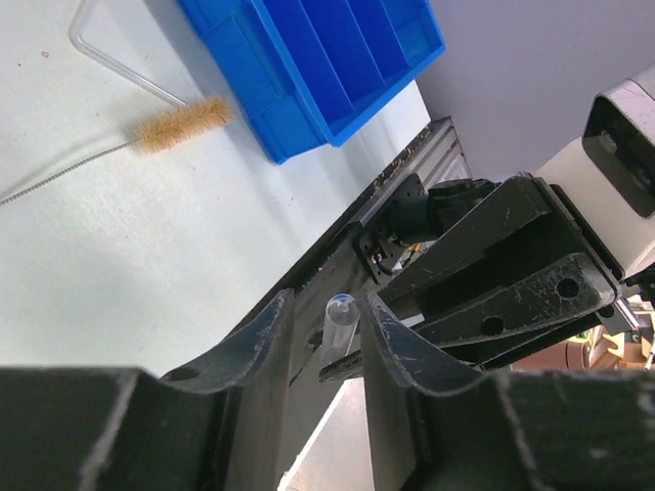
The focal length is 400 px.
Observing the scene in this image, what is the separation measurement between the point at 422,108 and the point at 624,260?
1.930 feet

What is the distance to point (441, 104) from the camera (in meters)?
0.747

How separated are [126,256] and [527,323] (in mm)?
269

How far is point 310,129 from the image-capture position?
361 millimetres

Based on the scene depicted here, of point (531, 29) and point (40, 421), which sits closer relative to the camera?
point (40, 421)

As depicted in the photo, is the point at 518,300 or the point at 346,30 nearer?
the point at 518,300

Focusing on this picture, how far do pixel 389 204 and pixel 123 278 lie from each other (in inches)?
14.02

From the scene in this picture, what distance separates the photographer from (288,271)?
416 millimetres

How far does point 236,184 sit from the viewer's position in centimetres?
37.7

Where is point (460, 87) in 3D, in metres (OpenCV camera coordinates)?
(0.232, -0.290, 0.715)

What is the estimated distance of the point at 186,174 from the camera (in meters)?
0.339

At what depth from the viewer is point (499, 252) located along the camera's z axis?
179 millimetres

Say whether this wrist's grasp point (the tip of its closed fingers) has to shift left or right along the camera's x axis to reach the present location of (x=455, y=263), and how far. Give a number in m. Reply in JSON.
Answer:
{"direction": "right", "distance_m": 0.058}

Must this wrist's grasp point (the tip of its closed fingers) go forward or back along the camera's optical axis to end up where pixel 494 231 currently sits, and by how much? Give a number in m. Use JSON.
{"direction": "forward", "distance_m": 0.024}

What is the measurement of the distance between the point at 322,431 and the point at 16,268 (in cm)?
31.0

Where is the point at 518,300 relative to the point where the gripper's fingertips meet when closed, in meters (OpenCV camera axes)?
(0.080, 0.004, 0.016)

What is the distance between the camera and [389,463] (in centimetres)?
7.2

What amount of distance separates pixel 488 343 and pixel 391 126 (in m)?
0.470

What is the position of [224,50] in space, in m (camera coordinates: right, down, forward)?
(-0.095, -0.177, 0.355)

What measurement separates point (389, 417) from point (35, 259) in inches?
10.73

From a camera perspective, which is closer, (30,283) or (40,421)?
(40,421)

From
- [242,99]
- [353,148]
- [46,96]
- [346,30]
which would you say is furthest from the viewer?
[353,148]

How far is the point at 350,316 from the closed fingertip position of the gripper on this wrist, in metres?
0.034

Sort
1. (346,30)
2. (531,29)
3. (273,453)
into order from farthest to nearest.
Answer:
(531,29) > (346,30) > (273,453)

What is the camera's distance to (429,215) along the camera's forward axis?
0.505m

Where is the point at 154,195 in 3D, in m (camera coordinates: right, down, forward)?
(-0.140, -0.042, 0.315)

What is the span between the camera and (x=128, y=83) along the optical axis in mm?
310
